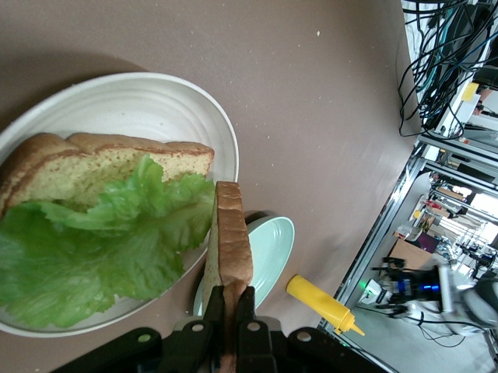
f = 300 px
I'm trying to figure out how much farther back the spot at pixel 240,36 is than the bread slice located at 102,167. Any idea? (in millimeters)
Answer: 70
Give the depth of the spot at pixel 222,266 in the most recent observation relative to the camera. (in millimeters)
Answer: 155
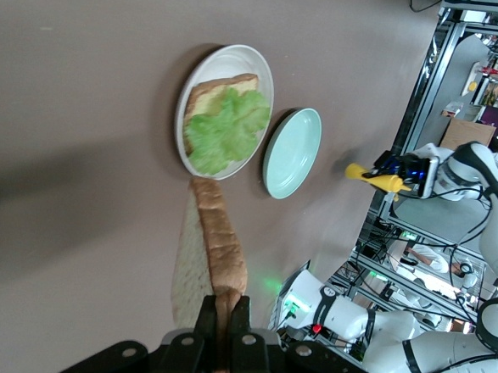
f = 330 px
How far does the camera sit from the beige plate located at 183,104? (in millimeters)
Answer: 417
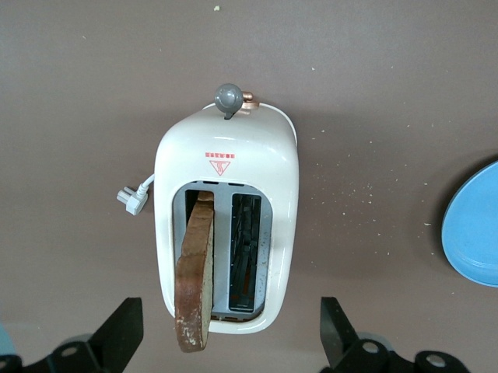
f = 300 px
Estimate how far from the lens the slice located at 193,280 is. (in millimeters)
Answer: 213
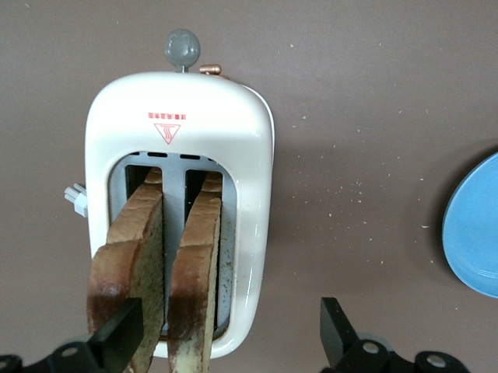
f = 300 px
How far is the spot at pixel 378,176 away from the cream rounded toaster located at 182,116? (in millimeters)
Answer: 257
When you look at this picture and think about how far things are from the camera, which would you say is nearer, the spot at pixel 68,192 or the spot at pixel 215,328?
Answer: spot at pixel 215,328
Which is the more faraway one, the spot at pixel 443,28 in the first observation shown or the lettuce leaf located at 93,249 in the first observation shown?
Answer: spot at pixel 443,28 in the first observation shown
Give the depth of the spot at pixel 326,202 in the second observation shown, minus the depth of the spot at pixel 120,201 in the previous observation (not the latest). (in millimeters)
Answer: 616
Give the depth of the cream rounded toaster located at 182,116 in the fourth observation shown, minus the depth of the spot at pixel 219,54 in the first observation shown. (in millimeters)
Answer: -56
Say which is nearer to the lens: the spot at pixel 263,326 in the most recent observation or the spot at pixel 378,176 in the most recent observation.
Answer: spot at pixel 378,176 in the most recent observation
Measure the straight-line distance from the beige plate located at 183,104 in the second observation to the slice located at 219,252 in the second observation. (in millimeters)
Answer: 291
